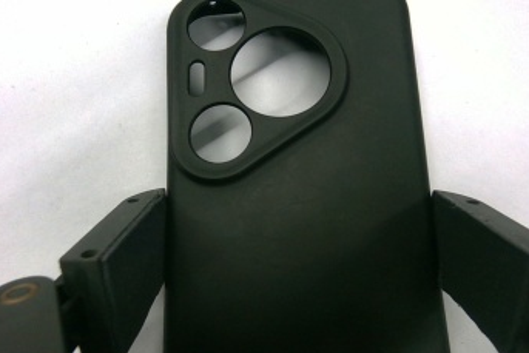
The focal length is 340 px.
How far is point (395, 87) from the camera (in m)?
0.093
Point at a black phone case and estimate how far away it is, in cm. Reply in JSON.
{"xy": [303, 290], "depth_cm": 8.5}
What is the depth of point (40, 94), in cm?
11.0
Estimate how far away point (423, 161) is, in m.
0.092
